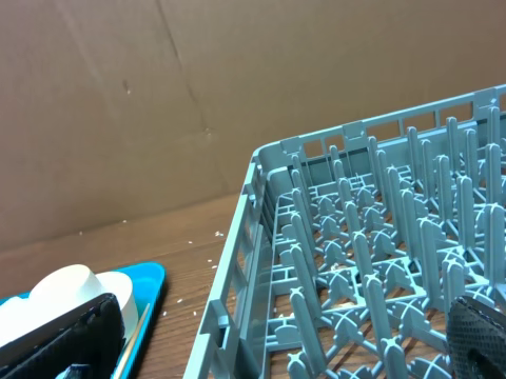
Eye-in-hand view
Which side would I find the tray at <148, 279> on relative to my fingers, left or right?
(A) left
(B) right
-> A
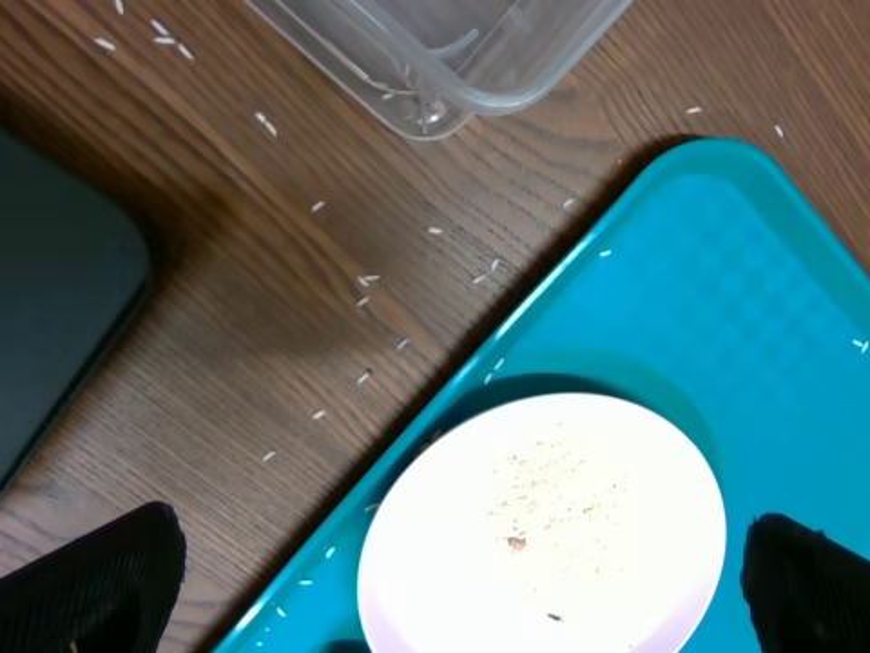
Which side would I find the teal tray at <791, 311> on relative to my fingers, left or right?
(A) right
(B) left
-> A
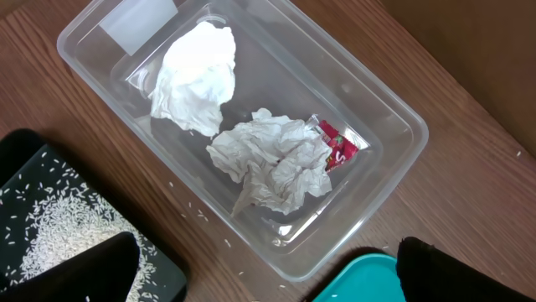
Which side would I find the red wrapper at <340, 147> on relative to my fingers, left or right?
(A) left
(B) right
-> B
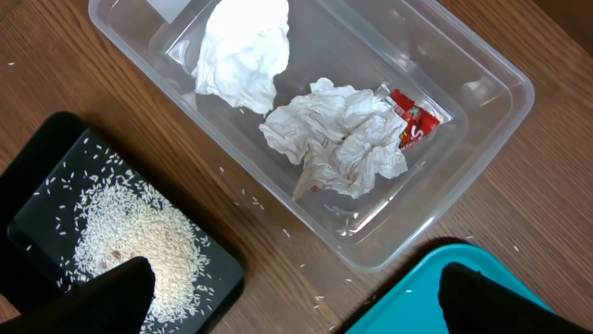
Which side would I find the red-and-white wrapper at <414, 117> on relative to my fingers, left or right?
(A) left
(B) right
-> B
